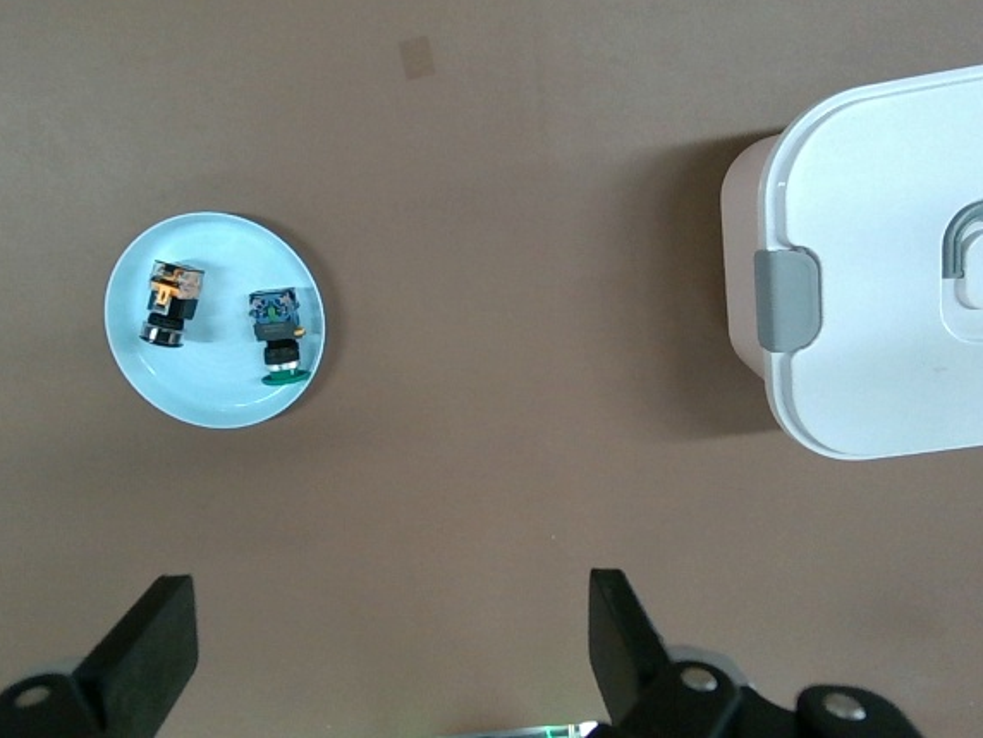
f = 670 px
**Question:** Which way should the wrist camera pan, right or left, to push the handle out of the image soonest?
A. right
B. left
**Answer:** B.

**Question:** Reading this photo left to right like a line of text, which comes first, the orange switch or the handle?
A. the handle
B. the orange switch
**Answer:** B.

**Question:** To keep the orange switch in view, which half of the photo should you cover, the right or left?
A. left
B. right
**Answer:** B.

